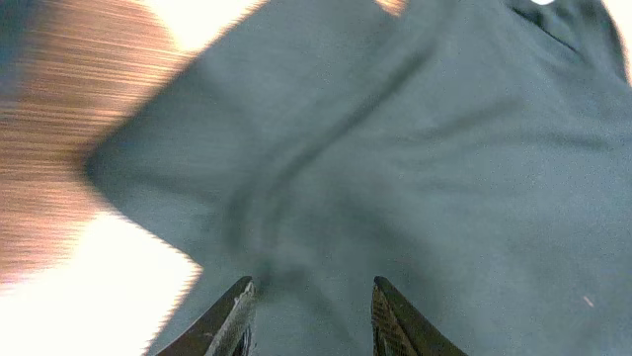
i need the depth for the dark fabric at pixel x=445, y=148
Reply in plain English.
22.3 cm from the camera.
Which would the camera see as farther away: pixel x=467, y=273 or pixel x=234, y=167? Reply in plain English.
It would be pixel x=467, y=273.
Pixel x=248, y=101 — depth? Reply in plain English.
Roughly 17.7 cm.
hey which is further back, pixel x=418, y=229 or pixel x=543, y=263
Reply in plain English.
I'd go with pixel x=543, y=263.
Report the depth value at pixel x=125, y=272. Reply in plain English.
About 14.8 cm from the camera.
